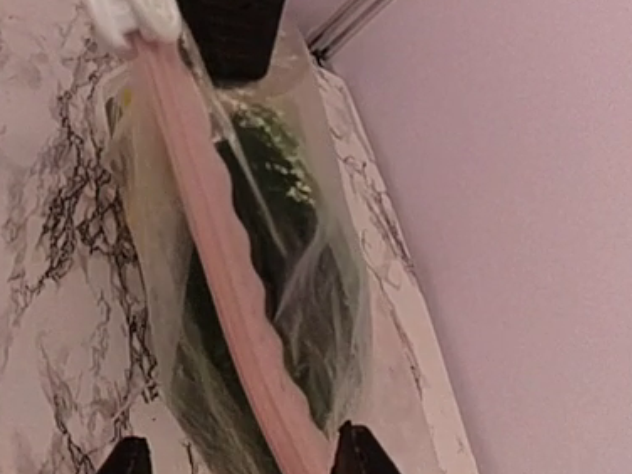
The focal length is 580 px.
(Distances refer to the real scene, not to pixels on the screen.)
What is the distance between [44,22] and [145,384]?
0.291 meters

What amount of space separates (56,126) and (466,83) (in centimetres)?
45.8

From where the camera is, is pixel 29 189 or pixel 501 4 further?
pixel 501 4

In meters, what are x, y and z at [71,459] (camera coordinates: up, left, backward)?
(-0.118, 0.121, -0.266)

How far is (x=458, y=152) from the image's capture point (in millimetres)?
632

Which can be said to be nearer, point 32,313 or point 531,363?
point 32,313

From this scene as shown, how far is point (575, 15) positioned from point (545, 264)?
0.264 metres

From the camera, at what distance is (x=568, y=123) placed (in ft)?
1.791

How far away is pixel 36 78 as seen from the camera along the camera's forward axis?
1.212 ft

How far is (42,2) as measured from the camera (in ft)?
1.343

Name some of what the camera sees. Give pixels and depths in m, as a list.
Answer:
- white slider (128, 2): 0.084 m

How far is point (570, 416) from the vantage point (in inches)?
19.46

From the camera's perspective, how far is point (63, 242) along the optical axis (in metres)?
0.327

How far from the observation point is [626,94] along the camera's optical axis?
0.507m

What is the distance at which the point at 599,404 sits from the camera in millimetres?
478

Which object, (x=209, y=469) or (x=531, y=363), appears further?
(x=531, y=363)

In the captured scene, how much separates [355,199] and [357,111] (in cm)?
16.6

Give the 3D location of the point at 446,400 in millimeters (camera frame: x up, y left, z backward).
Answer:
(-160, -129, -546)
